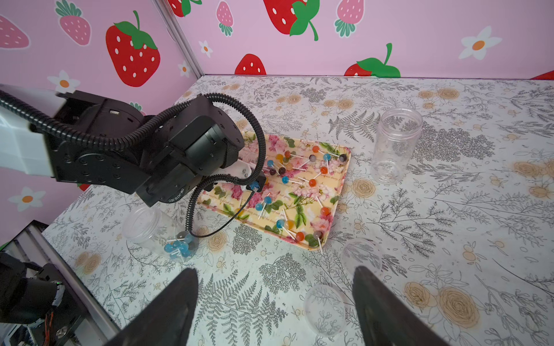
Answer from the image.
**Question:** delta depth pixel x=249, y=42 vs pixel x=197, y=284?
**Answer:** 22.7 inches

**Question:** I need to know: is pixel x=114, y=203 nearer the camera than pixel x=84, y=317 is? Reply YES or NO.
**Answer:** NO

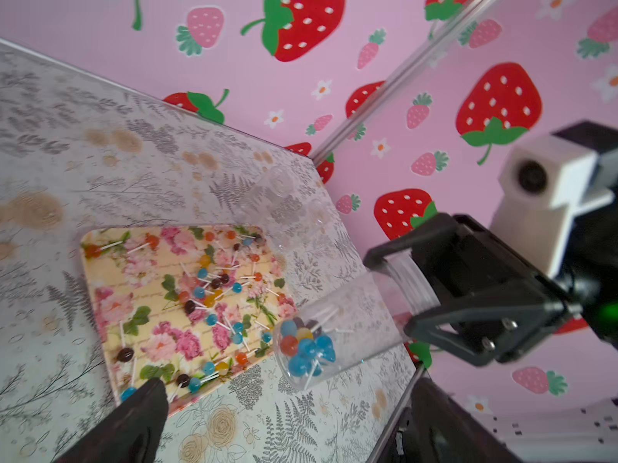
**Question:** I need to know: is pixel x=151, y=241 nearer the camera than pixel x=494, y=64 is? Reply YES or NO.
**Answer:** YES

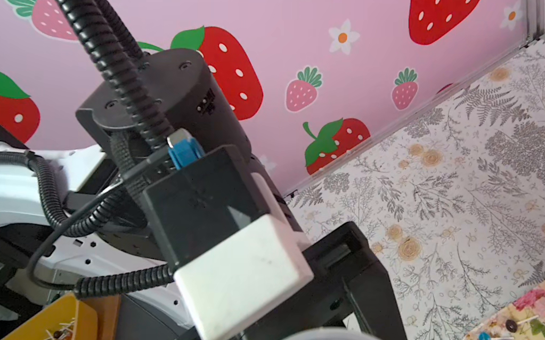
**Question:** I need to know: is pixel x=308, y=162 nearer the camera than pixel x=284, y=238 is? Reply YES or NO.
**Answer:** NO

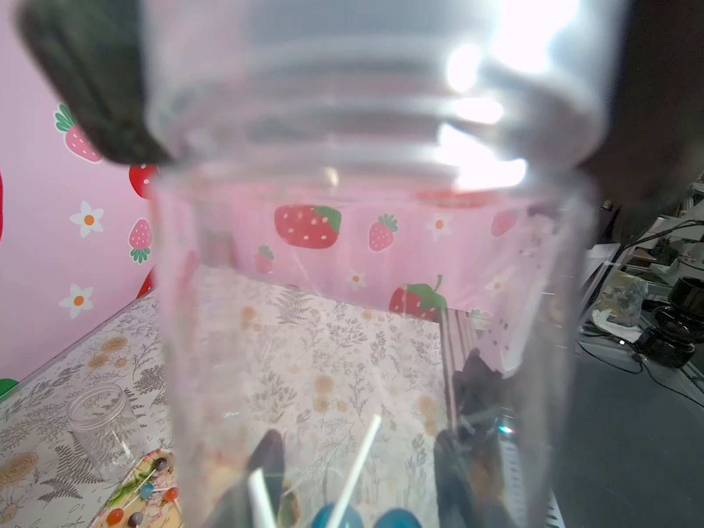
**Question:** I need to know: is pixel x=162, y=478 nearer the camera than pixel x=60, y=385 is? Reply YES or NO.
**Answer:** YES

